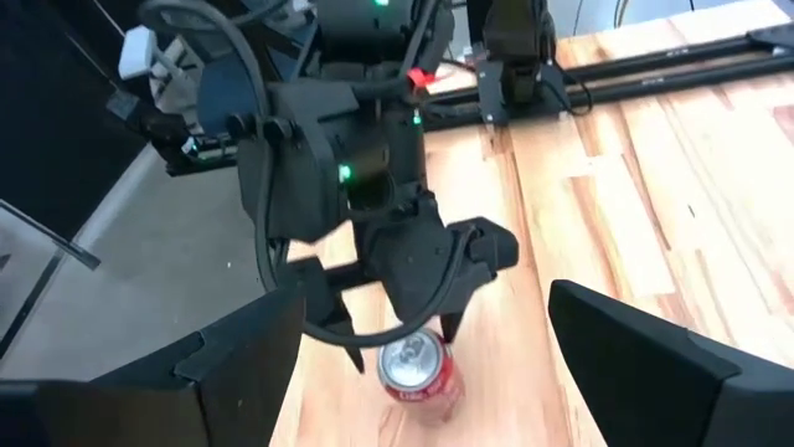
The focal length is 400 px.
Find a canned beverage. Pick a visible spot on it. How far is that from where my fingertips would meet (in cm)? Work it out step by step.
Where the fingertips would meet: at (432, 295), depth ≈ 10.9 cm
Canned beverage: at (417, 370), depth ≈ 32.1 cm
Ahead = object depth - fingertip depth = 32.1 - 10.9 = 21.2 cm
Right of the fingertips ≈ 0.9 cm
Down from the fingertips ≈ 9.7 cm
Straight-line distance = √(ahead² + right² + down²) = √(21.2² + 0.9² + 9.7²) = 23.3 cm
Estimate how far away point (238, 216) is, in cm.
188.1
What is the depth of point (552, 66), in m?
0.604
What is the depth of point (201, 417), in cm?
6.0
